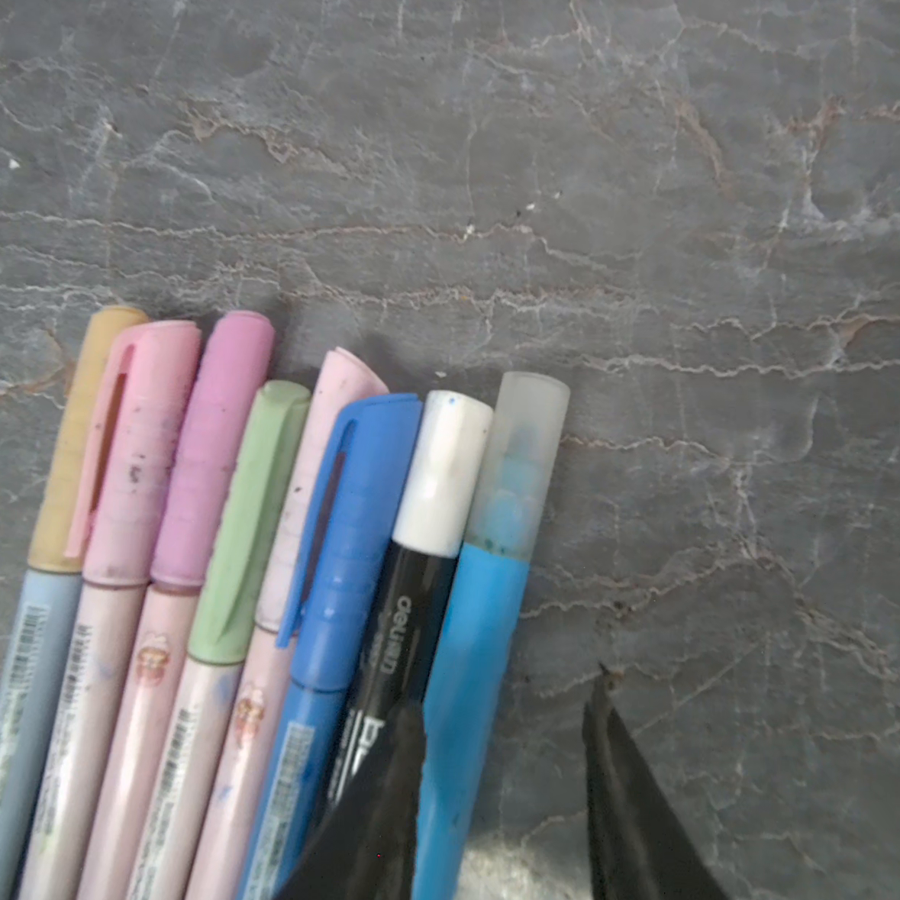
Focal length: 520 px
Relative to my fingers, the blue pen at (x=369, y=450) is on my left.
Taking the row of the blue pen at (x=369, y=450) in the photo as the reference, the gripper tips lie below it.
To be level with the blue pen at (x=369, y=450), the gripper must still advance 1.3 inches.
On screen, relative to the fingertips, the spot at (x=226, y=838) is lower.
